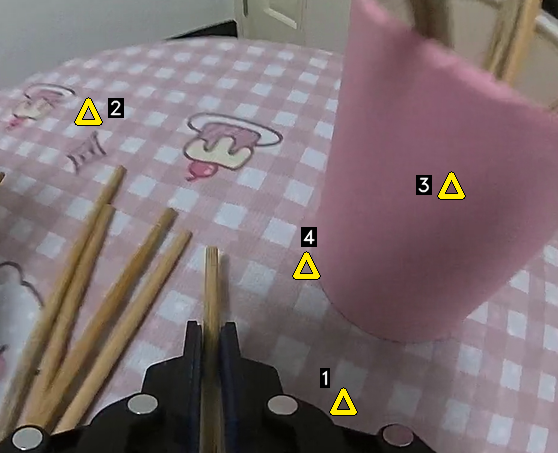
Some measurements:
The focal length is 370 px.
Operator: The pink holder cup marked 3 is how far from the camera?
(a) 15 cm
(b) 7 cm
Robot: b
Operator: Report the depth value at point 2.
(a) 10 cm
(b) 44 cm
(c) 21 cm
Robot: c
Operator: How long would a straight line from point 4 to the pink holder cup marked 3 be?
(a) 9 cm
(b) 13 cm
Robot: a
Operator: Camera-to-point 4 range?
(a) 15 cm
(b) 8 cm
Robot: a
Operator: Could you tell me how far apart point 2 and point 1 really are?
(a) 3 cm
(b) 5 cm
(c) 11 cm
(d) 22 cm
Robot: d
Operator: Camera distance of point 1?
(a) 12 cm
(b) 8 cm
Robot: a
